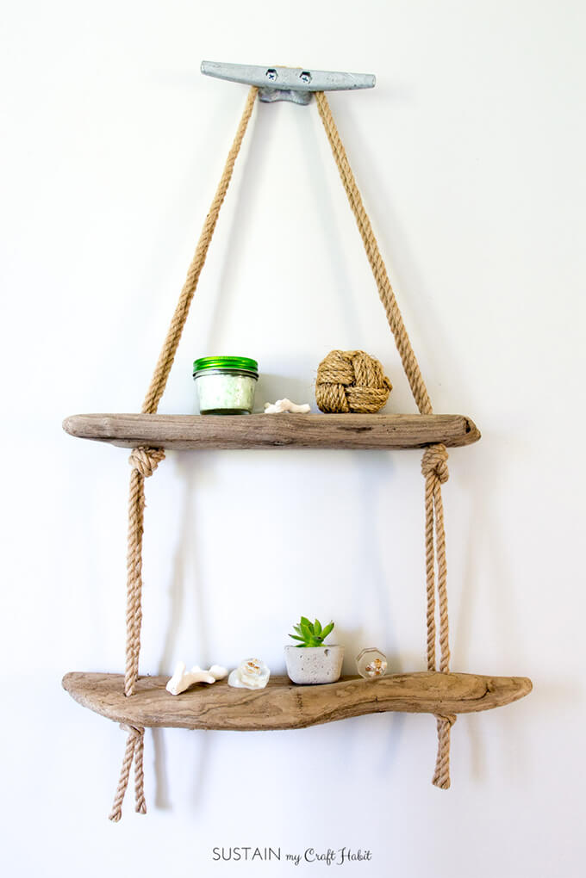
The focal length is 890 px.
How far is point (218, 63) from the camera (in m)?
1.053
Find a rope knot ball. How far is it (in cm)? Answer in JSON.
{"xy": [351, 383], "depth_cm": 99.5}
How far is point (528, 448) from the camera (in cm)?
110.2
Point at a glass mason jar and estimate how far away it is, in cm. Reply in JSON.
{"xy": [226, 384], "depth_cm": 98.7}
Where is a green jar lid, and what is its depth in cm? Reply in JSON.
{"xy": [226, 363], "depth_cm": 98.4}
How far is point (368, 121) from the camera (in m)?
1.115
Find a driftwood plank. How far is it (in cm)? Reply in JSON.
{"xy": [288, 700], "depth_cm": 96.1}
